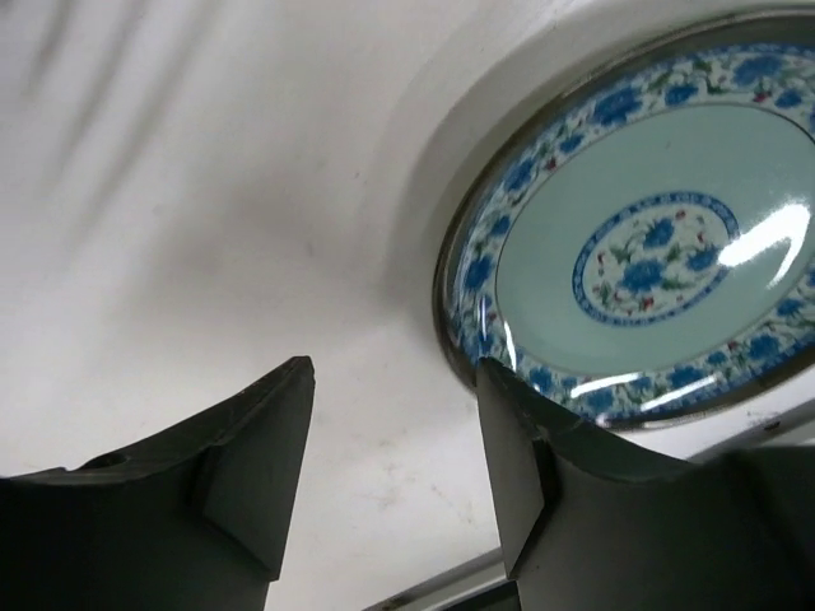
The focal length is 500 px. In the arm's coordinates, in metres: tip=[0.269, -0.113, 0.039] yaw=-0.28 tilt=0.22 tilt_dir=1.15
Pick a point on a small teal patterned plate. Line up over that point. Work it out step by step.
Small teal patterned plate: at (632, 267)
Where the gripper would land: (391, 303)
Offset right in the picture ≈ 0.080 m
Offset up in the picture ≈ 0.014 m
Picture right, in the arm's axes = (cos(yaw), sin(yaw)) = (cos(-0.28), sin(-0.28)) = (0.961, -0.276)
Picture up, in the arm's axes = (-sin(yaw), cos(yaw)) = (0.276, 0.961)
Move = offset right * picture right + offset up * picture up = 0.080 * (0.961, -0.276) + 0.014 * (0.276, 0.961) = (0.081, -0.009) m
New position = tip + move = (0.269, -0.113) + (0.081, -0.009) = (0.350, -0.122) m
Length of the move = sqrt(0.081^2 + (-0.009)^2) = 0.081 m
Already lined up (within 0.02 m)? 0.081 >= 0.02, so no
